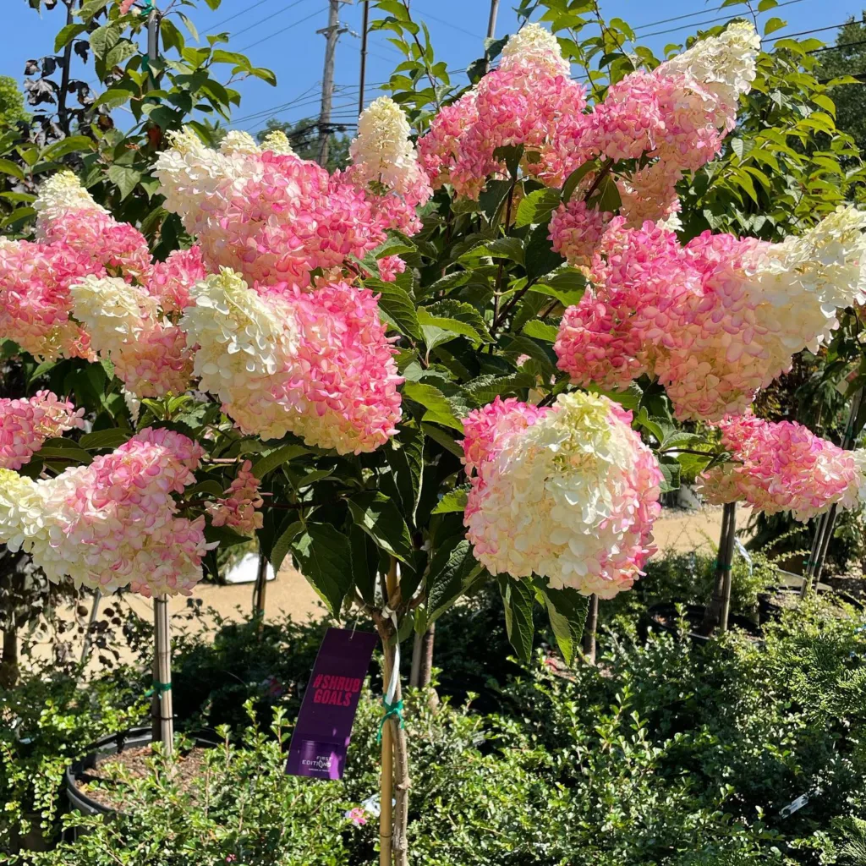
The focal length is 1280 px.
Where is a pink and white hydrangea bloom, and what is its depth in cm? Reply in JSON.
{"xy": [296, 361], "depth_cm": 111.9}
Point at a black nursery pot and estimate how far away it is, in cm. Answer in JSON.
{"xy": [102, 751], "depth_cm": 239.3}
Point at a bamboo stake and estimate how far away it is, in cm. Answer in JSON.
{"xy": [164, 672], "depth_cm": 221.8}
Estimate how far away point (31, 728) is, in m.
2.298
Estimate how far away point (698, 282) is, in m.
1.149
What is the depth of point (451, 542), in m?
1.310
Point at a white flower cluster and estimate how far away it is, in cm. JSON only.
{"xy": [567, 500], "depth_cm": 102.9}
